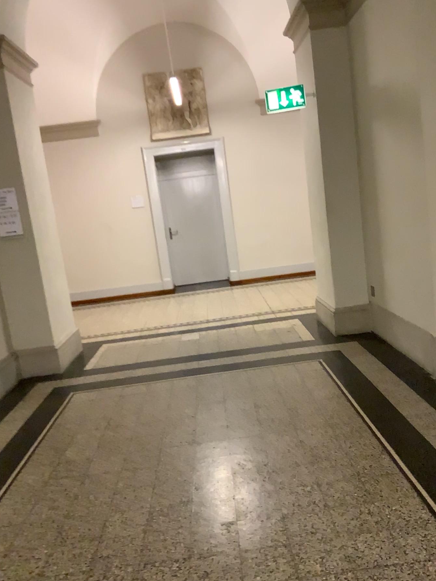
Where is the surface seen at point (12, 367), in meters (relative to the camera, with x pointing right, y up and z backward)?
(-1.83, -0.69, -4.63)

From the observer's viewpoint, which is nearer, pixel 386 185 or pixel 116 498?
pixel 116 498

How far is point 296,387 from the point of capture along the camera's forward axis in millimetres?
3675

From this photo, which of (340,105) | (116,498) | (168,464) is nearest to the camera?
(116,498)

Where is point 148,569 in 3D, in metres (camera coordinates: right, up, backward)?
(-0.27, -1.08, -2.02)

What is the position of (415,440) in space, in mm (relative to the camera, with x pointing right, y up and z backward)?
(1026, -778, -2688)

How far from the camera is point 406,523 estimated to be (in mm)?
2081

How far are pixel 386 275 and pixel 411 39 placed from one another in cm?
177

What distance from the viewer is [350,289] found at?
191 inches

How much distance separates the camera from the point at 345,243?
4.82 m

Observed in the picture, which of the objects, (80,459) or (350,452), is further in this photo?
(80,459)

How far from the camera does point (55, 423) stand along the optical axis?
11.7 feet

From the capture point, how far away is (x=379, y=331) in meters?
4.69

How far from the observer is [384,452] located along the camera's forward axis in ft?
8.61

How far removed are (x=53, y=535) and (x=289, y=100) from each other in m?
4.03

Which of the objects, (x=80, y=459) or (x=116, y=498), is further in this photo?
(x=80, y=459)

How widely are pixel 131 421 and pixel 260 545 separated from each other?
158 cm

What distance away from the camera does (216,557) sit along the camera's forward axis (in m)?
2.03

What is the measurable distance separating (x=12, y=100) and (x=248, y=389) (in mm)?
3292

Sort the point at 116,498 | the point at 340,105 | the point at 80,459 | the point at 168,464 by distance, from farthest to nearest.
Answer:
1. the point at 340,105
2. the point at 80,459
3. the point at 168,464
4. the point at 116,498

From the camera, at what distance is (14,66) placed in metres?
4.66

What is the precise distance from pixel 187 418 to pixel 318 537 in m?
1.46

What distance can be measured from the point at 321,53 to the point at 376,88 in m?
0.91
